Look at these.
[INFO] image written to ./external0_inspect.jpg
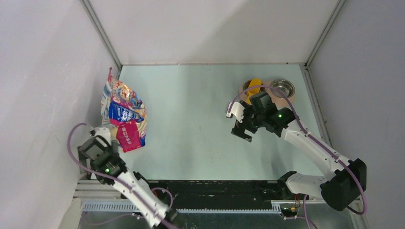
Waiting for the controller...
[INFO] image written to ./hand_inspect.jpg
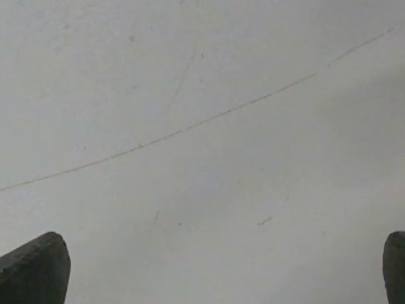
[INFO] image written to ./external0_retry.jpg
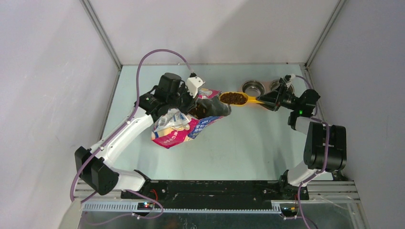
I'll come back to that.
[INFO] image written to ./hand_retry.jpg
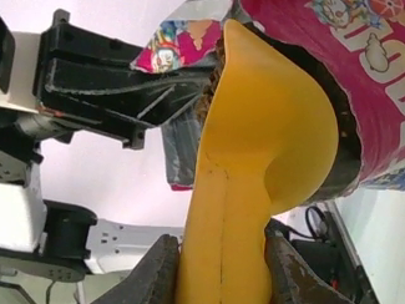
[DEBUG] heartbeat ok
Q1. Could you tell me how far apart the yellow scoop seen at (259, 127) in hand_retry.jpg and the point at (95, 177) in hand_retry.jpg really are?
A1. 0.899 meters

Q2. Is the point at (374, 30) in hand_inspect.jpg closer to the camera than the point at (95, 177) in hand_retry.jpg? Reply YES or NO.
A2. YES

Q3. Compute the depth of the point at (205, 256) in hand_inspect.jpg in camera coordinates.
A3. 0.308 meters

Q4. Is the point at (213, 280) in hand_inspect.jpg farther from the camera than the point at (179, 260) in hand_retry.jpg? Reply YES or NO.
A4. YES

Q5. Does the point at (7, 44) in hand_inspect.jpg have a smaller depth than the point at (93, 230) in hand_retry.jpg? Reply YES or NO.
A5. YES

